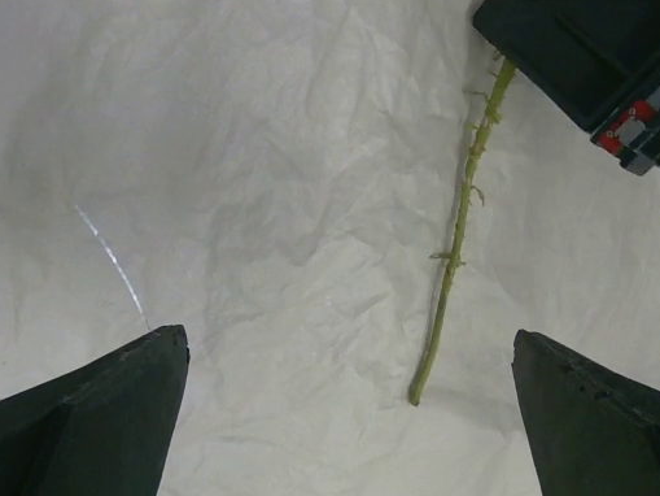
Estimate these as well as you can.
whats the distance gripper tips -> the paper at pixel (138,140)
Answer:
Around 110 mm, I'd say.
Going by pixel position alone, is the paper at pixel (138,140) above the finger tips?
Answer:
Yes.
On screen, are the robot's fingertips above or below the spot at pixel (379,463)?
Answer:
The robot's fingertips appear above the spot at pixel (379,463) in the picture.
